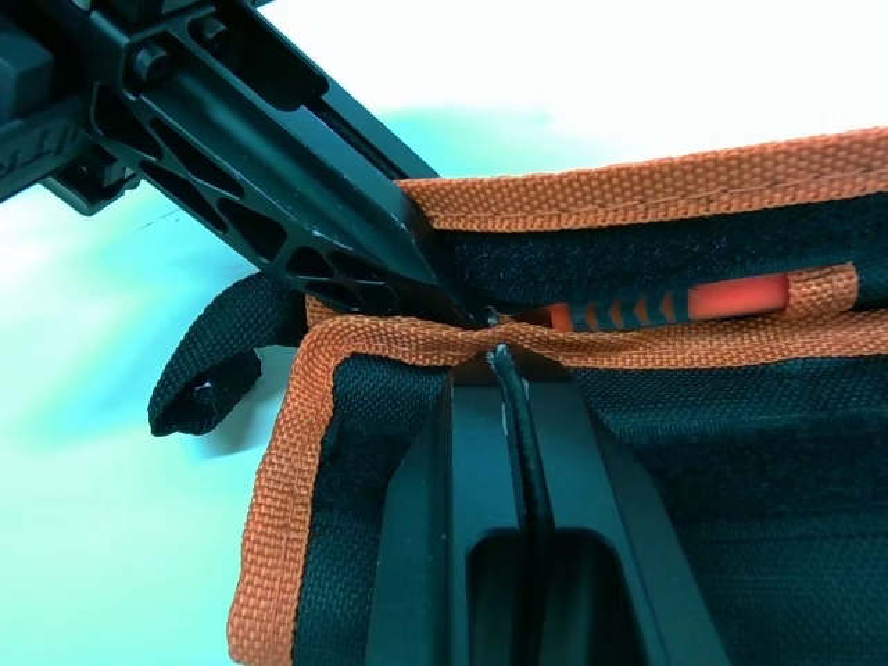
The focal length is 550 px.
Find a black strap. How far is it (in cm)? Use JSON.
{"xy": [214, 366], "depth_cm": 10.5}
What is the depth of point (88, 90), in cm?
9.0
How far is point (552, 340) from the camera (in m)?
0.10
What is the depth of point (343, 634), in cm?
8.0
